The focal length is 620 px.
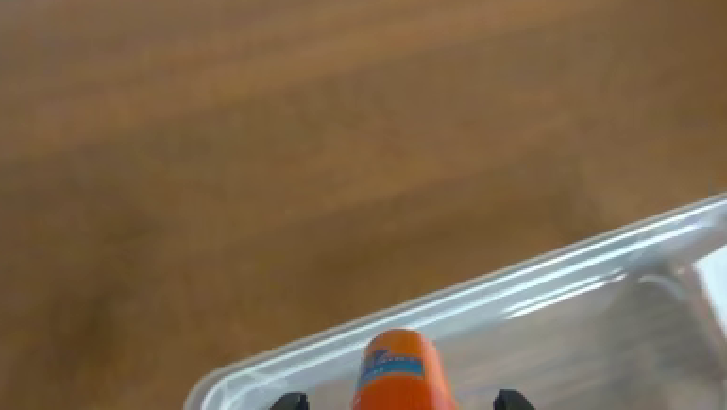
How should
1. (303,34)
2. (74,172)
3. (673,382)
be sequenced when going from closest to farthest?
(673,382)
(74,172)
(303,34)

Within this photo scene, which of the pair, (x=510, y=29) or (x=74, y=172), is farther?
(x=510, y=29)

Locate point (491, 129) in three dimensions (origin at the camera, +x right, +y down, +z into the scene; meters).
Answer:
(0.094, -0.055, 0.442)

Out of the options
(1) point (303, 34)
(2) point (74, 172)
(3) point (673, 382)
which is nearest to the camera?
(3) point (673, 382)

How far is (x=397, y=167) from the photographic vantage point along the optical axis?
429 mm

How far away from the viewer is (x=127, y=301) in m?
0.389

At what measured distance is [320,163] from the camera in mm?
429

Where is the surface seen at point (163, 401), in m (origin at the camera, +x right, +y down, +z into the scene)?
(-0.116, 0.115, 0.366)

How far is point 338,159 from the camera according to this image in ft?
1.412

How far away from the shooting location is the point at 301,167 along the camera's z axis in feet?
1.404

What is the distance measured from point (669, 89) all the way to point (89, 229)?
1.409 ft

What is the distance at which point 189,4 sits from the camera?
482mm

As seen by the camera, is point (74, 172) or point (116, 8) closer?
point (74, 172)

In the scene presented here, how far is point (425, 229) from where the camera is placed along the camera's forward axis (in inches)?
16.15

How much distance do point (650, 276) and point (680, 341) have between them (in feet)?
0.148

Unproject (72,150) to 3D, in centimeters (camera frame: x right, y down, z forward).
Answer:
(-19.7, -3.7, 43.2)

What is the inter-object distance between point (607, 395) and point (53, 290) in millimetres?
349

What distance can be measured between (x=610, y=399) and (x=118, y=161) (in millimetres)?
358

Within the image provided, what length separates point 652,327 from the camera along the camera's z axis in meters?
0.385

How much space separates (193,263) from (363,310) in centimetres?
11.3

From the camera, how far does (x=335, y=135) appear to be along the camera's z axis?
1.437 feet

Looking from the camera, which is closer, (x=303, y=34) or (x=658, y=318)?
(x=658, y=318)

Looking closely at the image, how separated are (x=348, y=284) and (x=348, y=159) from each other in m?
0.090
